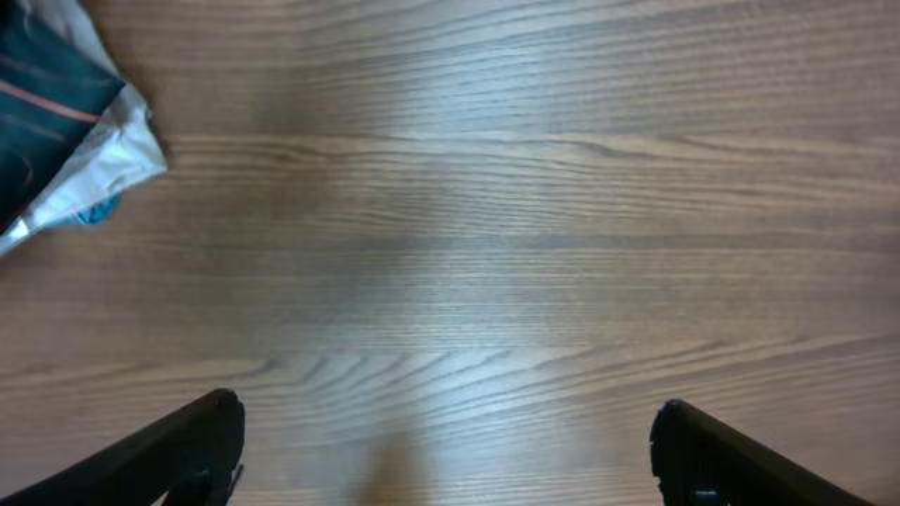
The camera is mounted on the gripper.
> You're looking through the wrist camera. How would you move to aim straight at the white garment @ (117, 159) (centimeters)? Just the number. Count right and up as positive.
[-19.0, +0.7]
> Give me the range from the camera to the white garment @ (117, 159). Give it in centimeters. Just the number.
25.7
